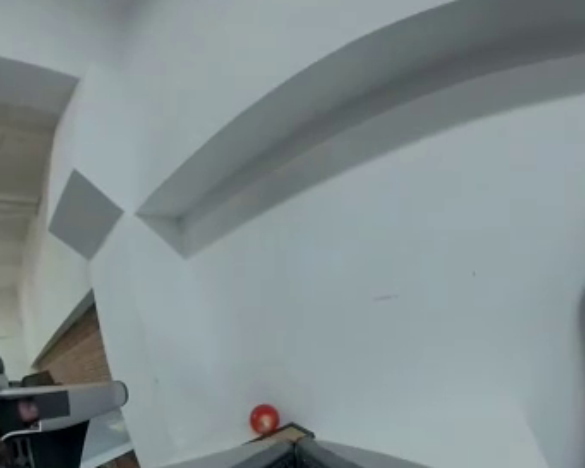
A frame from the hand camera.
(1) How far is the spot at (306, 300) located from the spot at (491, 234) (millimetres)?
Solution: 429 mm
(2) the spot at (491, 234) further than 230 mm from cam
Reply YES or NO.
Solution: YES
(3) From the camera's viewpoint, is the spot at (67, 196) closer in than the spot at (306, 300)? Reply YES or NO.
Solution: NO
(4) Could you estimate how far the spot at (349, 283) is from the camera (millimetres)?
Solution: 567 mm
